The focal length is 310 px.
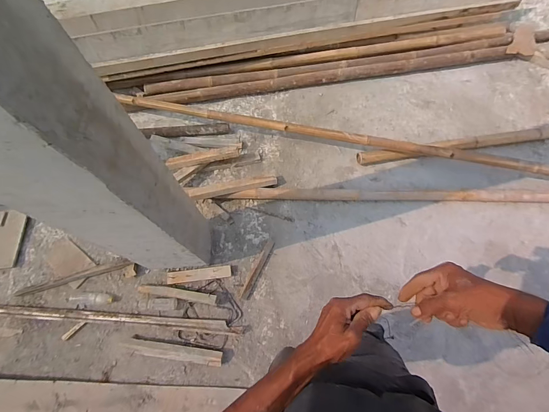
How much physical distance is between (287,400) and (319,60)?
206.2 centimetres

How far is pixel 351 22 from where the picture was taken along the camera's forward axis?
193.7 centimetres

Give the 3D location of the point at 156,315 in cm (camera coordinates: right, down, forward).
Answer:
(-57.5, 53.3, 151.1)

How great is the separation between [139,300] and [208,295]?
362mm

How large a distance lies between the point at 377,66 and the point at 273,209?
3.699 feet

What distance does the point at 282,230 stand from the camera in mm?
1637

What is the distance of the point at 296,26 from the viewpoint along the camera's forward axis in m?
1.901

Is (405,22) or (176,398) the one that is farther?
(405,22)

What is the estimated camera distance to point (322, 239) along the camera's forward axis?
1.614 metres

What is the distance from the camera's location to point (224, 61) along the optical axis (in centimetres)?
193.2

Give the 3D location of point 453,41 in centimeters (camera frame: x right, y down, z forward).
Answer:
(119.7, -109.8, 206.9)

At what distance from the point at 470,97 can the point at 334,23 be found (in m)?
0.985

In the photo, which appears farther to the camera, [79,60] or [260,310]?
[260,310]

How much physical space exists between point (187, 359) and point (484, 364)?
1.367 m

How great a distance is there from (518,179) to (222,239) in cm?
171.4

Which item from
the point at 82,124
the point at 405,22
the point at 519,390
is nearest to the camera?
the point at 82,124

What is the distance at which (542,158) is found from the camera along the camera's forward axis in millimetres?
1805

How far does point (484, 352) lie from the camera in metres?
1.449

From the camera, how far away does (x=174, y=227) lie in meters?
1.050

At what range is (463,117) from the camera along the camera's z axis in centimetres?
192.1

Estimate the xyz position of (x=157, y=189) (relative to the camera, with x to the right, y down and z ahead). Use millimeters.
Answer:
(-344, -48, 907)

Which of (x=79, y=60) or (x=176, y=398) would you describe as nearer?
(x=79, y=60)

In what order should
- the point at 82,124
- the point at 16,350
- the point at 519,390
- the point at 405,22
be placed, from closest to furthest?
the point at 82,124 → the point at 519,390 → the point at 16,350 → the point at 405,22
